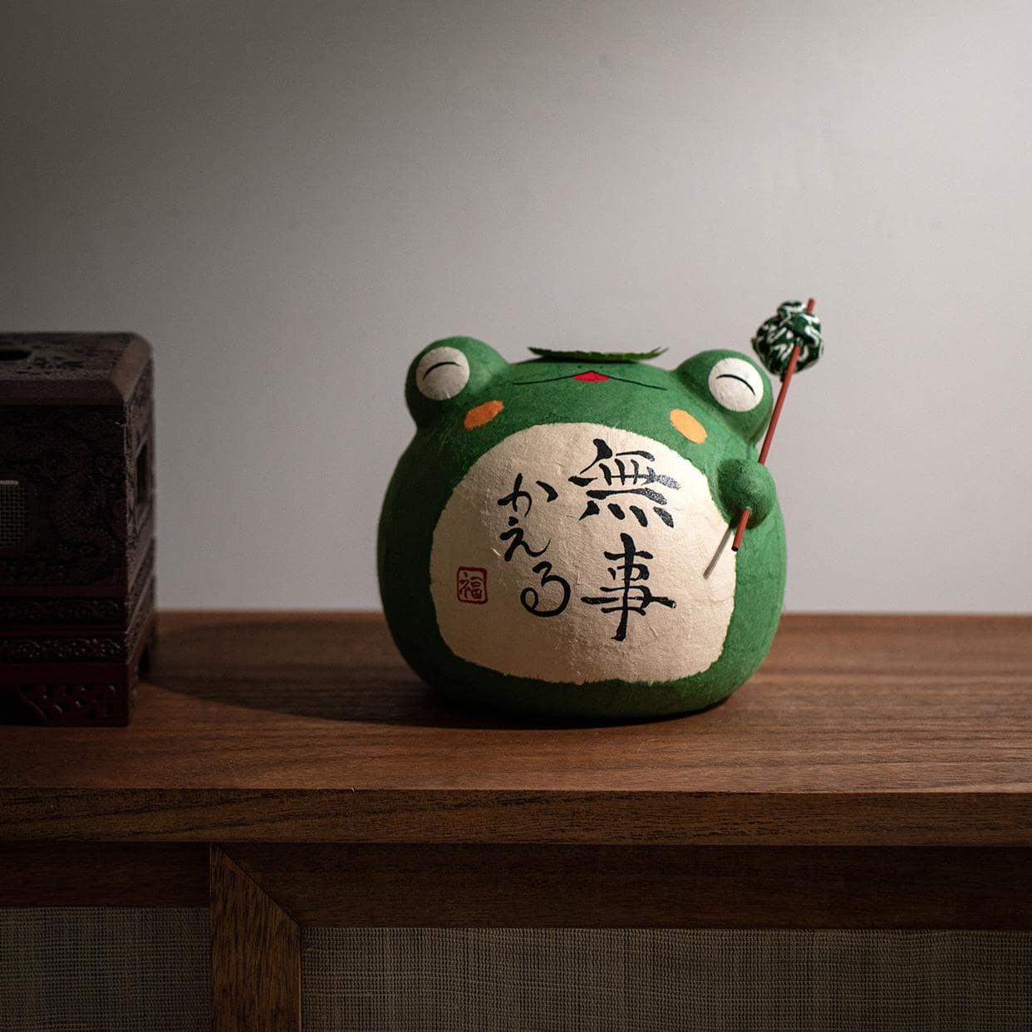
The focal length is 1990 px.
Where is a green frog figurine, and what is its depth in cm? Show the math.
Position in the image: (582, 532)
Opposite edges: (384, 510), (783, 553)
Size in pixels = √((783 − 384)² + (553 − 510)²) = 401 px
Actual size ≈ 11.7 cm
Distance = focal length × actual size ÷ size in pixels = 1990 × 11.7 ÷ 401 = 58.1 cm
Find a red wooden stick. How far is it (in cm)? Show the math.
Position in the image: (772, 427)
Opposite edges: (733, 551), (811, 297)
Size in pixels = √((811 − 733)² + (551 − 297)²) = 266 px
Actual size ≈ 8.0 cm
Distance = focal length × actual size ÷ size in pixels = 1990 × 8.0 ÷ 266 = 59.8 cm
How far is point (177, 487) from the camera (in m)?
0.784
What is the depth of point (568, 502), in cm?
56.5
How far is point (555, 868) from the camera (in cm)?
55.2
